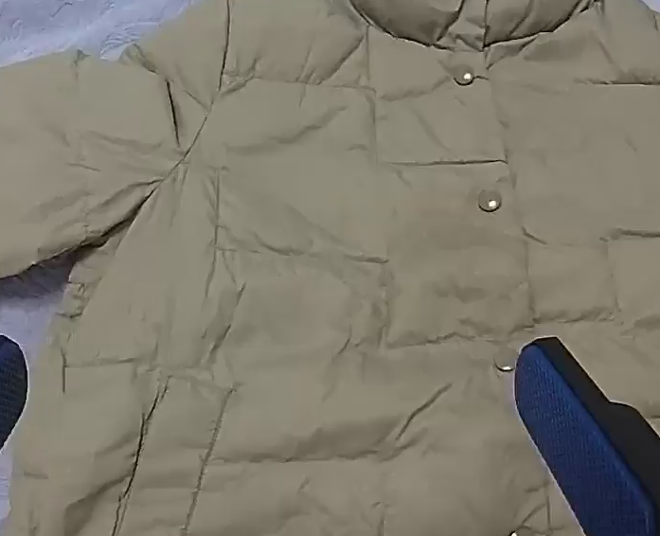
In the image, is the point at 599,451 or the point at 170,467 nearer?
the point at 599,451

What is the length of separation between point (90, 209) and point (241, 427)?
16.1cm

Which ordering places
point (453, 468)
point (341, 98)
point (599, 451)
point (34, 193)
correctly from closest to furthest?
point (599, 451) < point (453, 468) < point (34, 193) < point (341, 98)

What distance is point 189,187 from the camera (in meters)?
0.358

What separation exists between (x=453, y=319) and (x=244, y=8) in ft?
0.853

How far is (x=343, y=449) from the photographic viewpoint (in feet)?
0.989

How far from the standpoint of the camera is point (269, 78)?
388 mm

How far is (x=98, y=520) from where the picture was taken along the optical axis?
0.951ft

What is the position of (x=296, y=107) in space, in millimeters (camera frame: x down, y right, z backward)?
(-108, -22, -385)

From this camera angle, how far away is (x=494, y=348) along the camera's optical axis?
1.072 feet

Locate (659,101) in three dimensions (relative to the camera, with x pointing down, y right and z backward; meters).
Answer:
(-0.114, 0.255, -0.383)

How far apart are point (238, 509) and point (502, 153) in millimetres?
276

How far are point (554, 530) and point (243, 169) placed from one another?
28.9 cm

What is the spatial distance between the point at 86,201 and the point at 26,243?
0.047m

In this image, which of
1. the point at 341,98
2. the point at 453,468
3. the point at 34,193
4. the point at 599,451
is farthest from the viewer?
the point at 341,98

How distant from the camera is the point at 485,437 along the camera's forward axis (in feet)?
0.979

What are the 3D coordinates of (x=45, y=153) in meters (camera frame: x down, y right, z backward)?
(-0.071, -0.187, -0.349)

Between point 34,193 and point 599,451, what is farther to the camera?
point 34,193

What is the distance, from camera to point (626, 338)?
1.059 ft

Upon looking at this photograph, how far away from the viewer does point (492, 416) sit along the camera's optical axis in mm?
304

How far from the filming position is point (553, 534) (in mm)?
281

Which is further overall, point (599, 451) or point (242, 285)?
point (242, 285)

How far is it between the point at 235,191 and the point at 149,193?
0.055 meters
